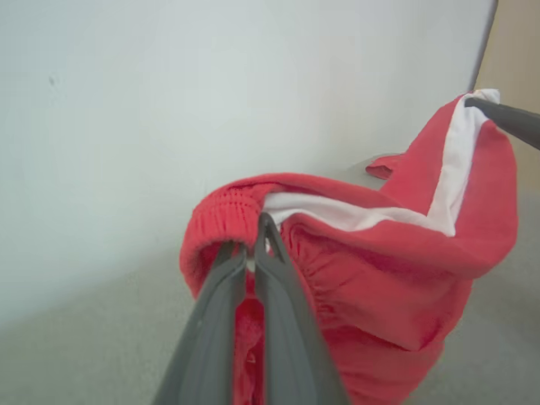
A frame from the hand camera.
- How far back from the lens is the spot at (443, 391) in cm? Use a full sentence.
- The range from the camera to the spot at (443, 391) is 24.0 cm.
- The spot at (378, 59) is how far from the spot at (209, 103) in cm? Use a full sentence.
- Going straight from the spot at (209, 103) to the spot at (378, 59) covers 53.3 cm.
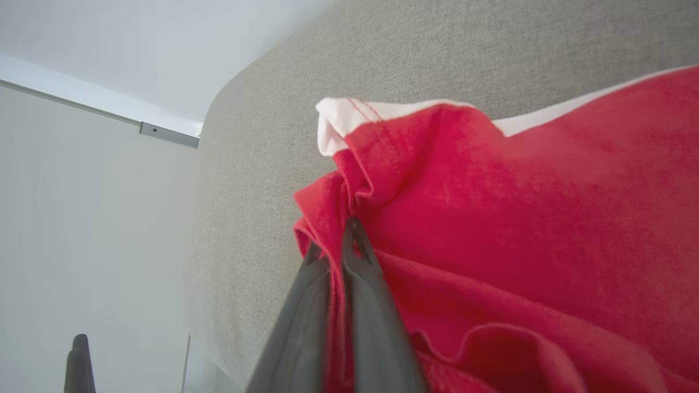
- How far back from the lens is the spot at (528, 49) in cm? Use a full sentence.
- The range from the camera to the spot at (528, 49) is 13.6 cm.
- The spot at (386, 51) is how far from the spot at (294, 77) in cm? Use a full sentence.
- Going straight from the spot at (294, 77) to the spot at (386, 51) covers 13.9 cm.
